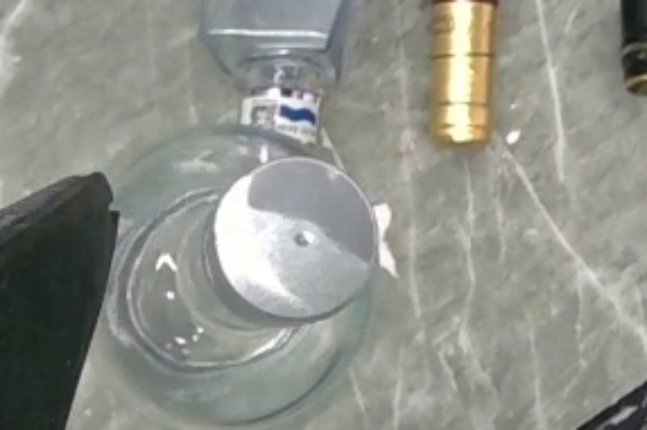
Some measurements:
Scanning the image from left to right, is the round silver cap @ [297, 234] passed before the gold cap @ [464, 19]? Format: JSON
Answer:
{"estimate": "yes"}
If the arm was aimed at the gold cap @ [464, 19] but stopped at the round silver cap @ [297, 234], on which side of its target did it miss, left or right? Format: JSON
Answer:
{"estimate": "left"}
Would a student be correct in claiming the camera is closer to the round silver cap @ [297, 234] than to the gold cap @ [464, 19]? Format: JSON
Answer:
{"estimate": "yes"}
